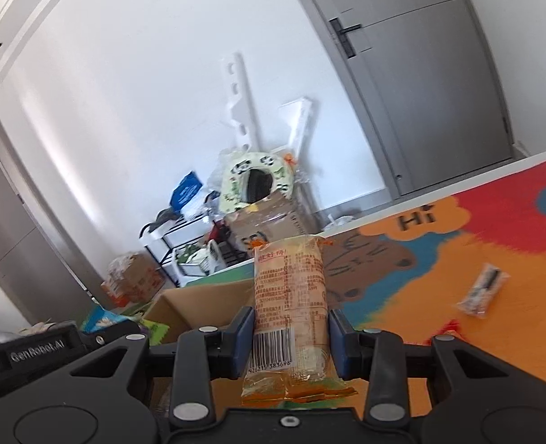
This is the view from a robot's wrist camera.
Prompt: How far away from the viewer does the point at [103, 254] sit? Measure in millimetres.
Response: Looks like 2608 mm.

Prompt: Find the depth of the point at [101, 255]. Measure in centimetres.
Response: The point at [101, 255] sits about 259.5 cm away.

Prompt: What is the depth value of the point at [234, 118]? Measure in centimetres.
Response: Depth: 172.3 cm.

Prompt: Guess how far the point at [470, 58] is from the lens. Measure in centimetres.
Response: The point at [470, 58] sits about 140.6 cm away.

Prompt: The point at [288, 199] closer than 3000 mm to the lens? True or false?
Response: True

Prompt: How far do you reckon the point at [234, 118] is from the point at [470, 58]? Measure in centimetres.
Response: Approximately 132.9 cm.

